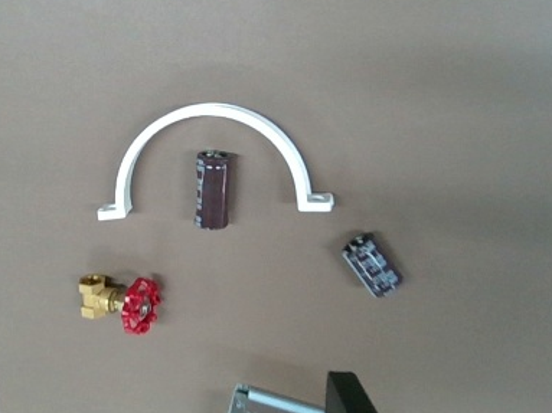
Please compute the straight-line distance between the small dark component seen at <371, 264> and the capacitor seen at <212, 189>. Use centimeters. about 14.1 cm
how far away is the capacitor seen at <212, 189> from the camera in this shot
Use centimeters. about 45.9 cm
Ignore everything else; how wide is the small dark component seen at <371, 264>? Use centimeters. about 2.9 cm
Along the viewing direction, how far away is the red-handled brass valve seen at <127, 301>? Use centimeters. about 48.4 cm
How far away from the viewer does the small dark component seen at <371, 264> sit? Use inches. about 17.6 in
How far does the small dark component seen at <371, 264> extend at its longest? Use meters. about 0.051 m
